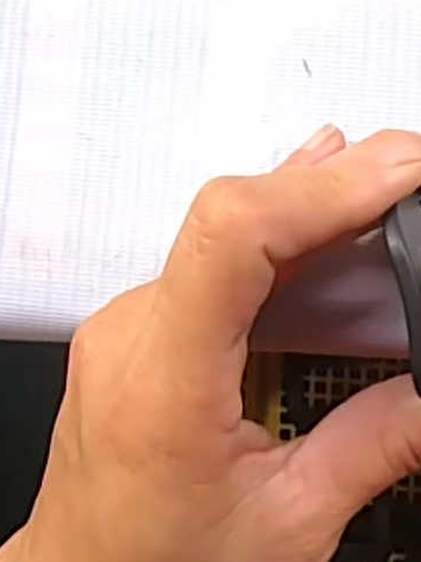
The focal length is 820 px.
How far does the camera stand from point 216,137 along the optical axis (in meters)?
0.21

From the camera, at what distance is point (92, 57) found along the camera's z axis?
21.6 cm

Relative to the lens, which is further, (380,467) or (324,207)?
(380,467)

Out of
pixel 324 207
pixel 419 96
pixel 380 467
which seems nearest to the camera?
pixel 324 207

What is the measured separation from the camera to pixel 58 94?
21.8cm

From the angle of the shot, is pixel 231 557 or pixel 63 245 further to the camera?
pixel 63 245

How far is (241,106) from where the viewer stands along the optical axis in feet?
0.69

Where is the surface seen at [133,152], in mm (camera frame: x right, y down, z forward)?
(-20, -34, 216)

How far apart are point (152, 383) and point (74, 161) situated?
0.08 metres

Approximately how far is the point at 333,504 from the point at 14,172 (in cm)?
11.8

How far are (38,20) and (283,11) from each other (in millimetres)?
67

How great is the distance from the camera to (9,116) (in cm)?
22.2

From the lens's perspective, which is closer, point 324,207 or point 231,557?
point 324,207

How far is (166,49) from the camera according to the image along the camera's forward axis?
0.697ft

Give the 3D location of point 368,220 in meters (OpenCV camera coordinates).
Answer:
(0.029, -0.011, 0.152)

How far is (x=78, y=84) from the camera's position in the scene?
218 mm

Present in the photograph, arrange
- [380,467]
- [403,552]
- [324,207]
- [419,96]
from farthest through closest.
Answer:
[403,552], [419,96], [380,467], [324,207]

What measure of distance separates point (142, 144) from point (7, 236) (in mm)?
43

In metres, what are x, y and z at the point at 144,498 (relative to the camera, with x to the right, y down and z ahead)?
(-0.012, 0.040, 0.161)

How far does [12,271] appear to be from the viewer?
0.22 m

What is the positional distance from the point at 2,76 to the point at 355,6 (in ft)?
0.32

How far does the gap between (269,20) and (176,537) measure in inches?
4.93

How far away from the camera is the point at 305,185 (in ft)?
0.49
